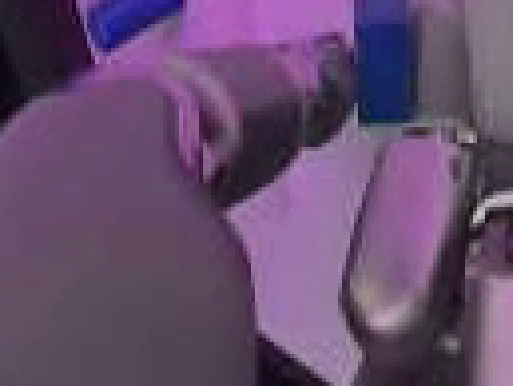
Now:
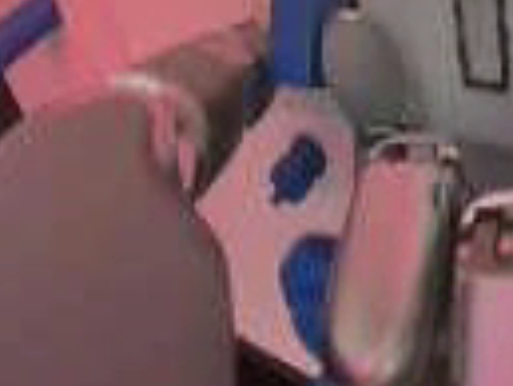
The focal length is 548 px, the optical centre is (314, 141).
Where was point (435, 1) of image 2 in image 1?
out of view
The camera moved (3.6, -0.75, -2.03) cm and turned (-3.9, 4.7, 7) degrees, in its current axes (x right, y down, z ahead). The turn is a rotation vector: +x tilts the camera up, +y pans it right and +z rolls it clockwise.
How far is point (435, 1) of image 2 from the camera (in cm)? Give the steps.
Same point in image 1: out of view, so can't triangulate
Estimated depth ~ 11.8 cm
